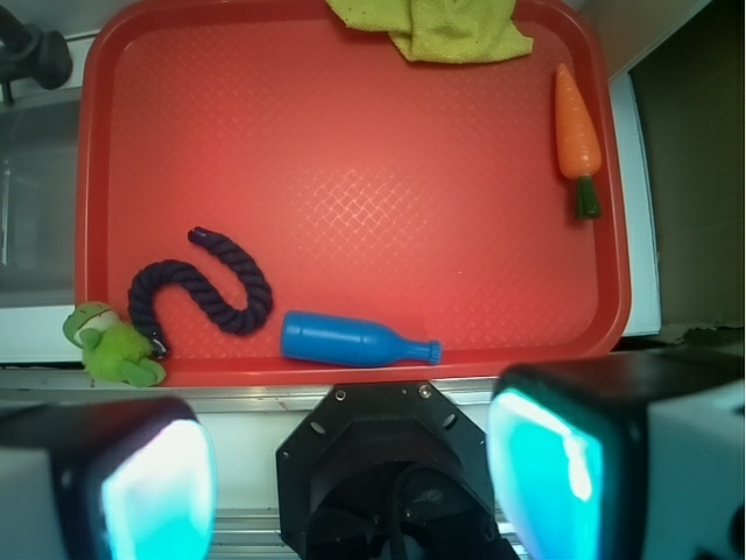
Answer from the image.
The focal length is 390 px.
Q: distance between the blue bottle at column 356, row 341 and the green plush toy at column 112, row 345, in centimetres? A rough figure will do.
15 cm
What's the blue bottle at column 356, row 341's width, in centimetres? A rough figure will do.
3 cm
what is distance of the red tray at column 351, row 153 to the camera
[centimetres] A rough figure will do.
27 cm
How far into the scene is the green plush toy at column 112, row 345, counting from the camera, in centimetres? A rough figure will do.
23 cm
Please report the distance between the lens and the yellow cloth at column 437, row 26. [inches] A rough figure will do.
10 in
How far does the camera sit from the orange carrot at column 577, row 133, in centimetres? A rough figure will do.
26 cm
